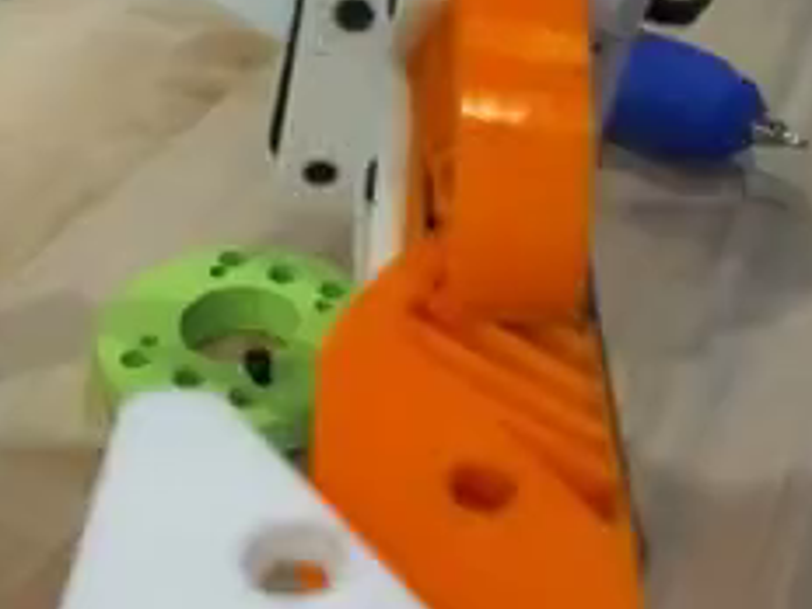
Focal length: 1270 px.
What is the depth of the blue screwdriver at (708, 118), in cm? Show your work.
True span ≈ 4.1 cm
Endpoints: (694, 158), (729, 63)
Span in pixels = √((729 - 694)² + (158 - 63)²) = 101 px
Depth = focal length · true span / span in pixels = 1270 · 4.1 / 101 = 51.6 cm
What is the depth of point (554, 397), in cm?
16.5
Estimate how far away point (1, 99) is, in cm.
55.5
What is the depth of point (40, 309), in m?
0.442
